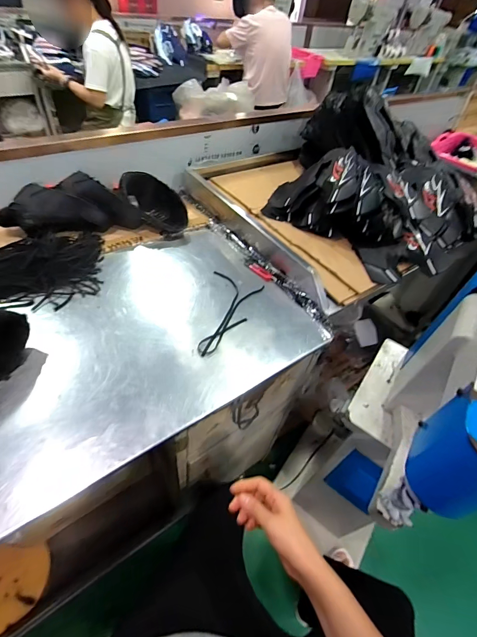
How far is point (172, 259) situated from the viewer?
78.9 cm

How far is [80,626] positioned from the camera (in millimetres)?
950

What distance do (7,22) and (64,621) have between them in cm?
273.2

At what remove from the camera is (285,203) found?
0.875m

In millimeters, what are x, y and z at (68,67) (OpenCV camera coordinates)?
(-844, -1242, 1543)

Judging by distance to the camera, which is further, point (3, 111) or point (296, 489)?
point (3, 111)

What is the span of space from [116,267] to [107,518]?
780 millimetres

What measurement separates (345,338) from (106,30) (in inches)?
70.34

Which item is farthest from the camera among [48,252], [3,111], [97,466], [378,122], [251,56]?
[251,56]

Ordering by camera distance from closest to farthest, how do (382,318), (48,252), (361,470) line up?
1. (48,252)
2. (361,470)
3. (382,318)

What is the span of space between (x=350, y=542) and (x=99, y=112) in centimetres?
214.9

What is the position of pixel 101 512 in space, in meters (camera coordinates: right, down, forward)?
(-0.419, 0.592, 0.989)

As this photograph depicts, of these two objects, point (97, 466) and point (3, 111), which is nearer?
point (97, 466)

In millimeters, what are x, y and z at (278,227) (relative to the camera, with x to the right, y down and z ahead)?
(106, -246, 872)

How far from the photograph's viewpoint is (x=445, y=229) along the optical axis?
792 millimetres

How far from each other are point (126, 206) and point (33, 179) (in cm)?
29.5

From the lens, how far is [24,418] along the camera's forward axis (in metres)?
0.502

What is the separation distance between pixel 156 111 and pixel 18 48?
0.771m

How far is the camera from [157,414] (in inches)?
20.92

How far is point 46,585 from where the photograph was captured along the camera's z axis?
88.6cm

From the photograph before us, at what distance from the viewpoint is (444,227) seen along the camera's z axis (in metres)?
0.793

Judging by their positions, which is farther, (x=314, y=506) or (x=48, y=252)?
(x=314, y=506)

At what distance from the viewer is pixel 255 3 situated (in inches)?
76.68
